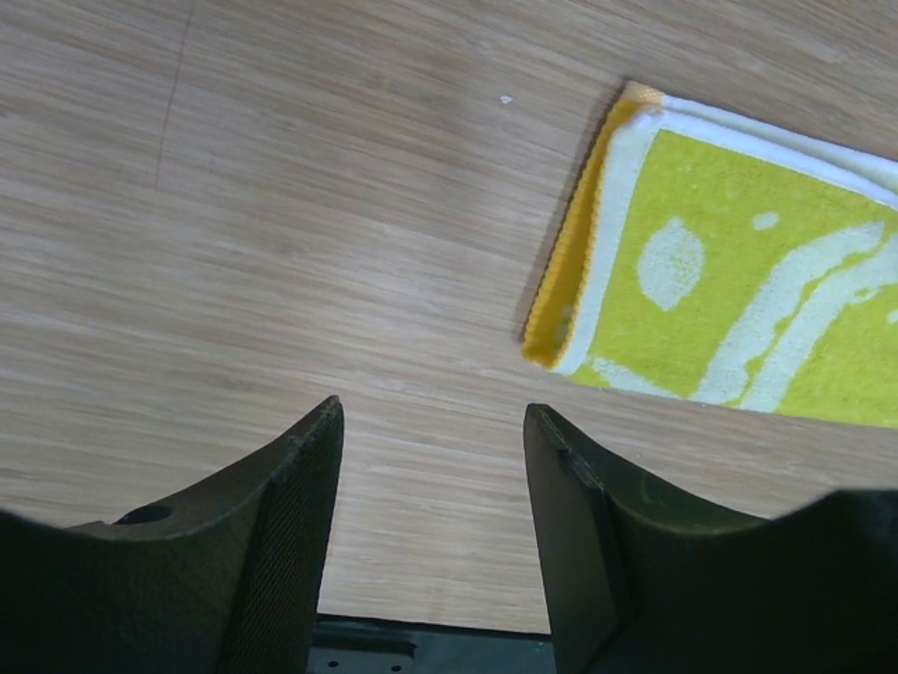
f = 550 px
Query: Am I to the right of the yellow towel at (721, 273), meaning I should slide left? Return a boolean.
Result: false
Query: I'd like the distance from the camera to the yellow towel. I need it in millimeters.
Result: 235 mm
